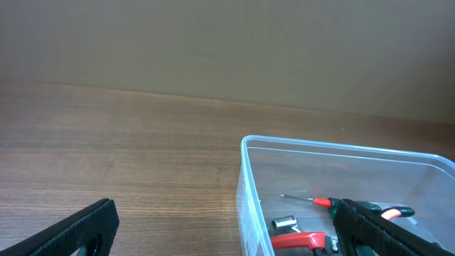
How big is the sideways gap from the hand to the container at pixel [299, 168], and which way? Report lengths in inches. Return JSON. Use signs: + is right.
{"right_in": 4.0}

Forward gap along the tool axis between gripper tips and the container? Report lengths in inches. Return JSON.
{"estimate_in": 7.7}

